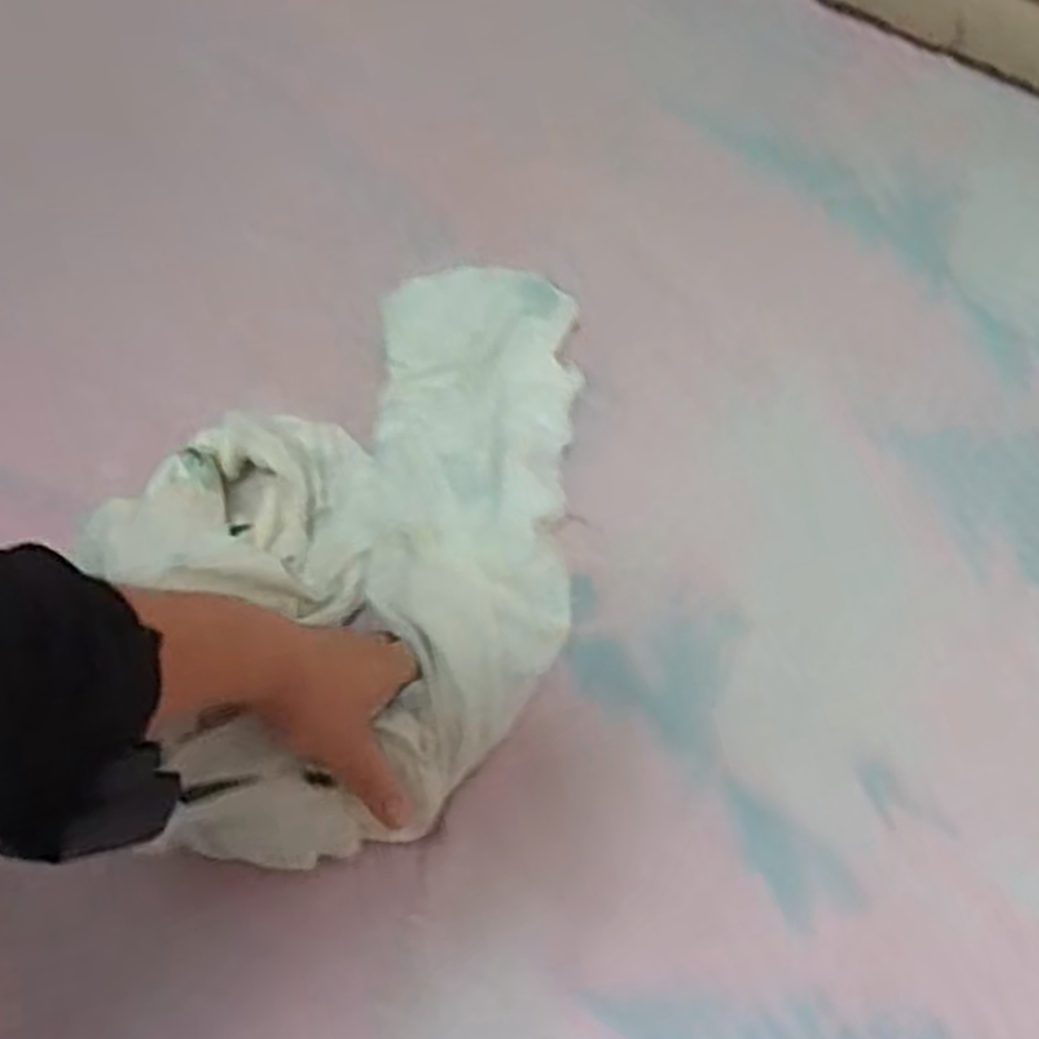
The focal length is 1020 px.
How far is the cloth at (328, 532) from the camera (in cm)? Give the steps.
Edge pixels: (404, 282), (404, 843)
Real size ≈ 33.0 cm
Size in the image = 843 - 282 = 561 px
Distance = focal length × real size / size in the image = 1020 × 33.0 / 561 = 60.0 cm
